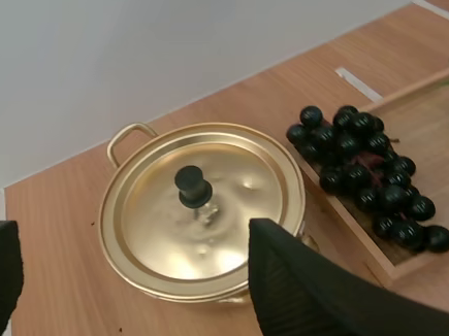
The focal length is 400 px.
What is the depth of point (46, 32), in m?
0.40
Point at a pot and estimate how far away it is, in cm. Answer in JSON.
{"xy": [200, 227], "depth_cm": 29.2}
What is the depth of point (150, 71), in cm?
48.3
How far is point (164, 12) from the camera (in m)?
0.44
